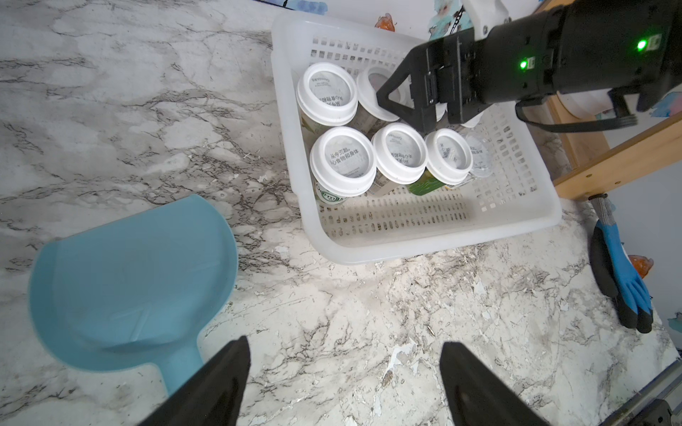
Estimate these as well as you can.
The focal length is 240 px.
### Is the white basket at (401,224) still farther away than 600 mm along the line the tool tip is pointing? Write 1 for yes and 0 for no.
0

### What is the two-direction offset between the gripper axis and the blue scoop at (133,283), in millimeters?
left: 193 and down: 61

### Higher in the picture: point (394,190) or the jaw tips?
point (394,190)

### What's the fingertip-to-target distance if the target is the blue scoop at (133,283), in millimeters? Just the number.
228

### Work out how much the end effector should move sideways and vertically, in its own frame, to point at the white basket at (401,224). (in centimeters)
right: 8.3 and down: 7.7

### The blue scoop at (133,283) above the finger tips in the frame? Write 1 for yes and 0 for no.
1

